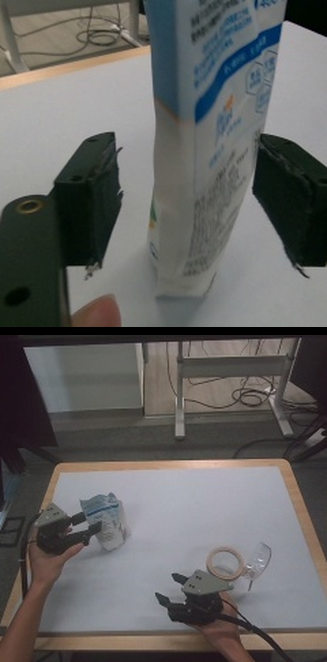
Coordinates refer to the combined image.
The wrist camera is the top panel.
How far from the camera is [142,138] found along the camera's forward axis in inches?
11.54

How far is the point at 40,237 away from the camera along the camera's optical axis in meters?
0.065

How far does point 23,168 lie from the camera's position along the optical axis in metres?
0.252

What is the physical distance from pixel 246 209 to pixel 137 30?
6.663 ft

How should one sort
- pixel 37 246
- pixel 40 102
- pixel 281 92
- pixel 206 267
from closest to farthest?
1. pixel 37 246
2. pixel 206 267
3. pixel 40 102
4. pixel 281 92

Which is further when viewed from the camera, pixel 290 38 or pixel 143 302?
pixel 290 38

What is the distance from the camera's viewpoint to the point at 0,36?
1799 mm

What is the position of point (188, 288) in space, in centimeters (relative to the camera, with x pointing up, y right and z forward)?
(-6.9, 1.4, 16.3)

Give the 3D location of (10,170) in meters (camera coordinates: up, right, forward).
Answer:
(-0.006, -0.129, 0.249)

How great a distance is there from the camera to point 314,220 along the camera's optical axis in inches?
3.00

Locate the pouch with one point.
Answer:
[213, 157]

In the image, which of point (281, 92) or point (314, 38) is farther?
point (314, 38)

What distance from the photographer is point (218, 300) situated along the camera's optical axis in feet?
0.615

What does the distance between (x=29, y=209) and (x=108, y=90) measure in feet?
0.958

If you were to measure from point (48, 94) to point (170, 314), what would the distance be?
0.265 meters

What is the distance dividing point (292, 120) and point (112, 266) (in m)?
0.260

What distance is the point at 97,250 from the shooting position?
83 millimetres

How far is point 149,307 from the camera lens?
0.596ft
